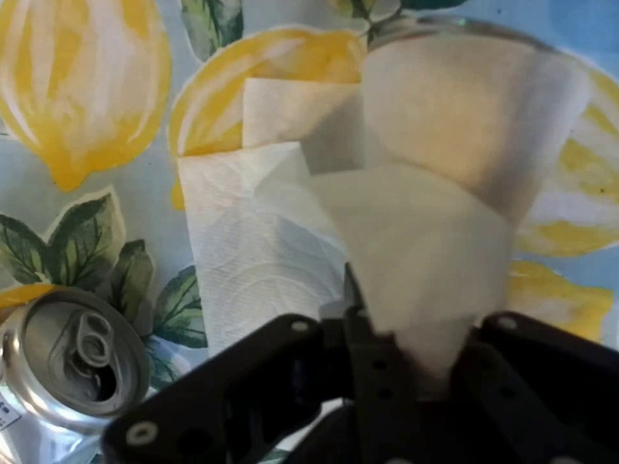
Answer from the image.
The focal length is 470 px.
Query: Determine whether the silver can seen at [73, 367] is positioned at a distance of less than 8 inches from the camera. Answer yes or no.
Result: yes
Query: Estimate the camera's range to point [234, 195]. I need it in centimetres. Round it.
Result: 19 centimetres
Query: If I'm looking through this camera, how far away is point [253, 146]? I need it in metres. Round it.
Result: 0.18 metres
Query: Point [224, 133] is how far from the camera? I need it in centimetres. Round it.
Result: 18 centimetres
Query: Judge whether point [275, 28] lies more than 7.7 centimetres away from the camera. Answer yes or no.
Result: yes
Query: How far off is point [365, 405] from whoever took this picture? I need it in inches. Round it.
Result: 3 inches
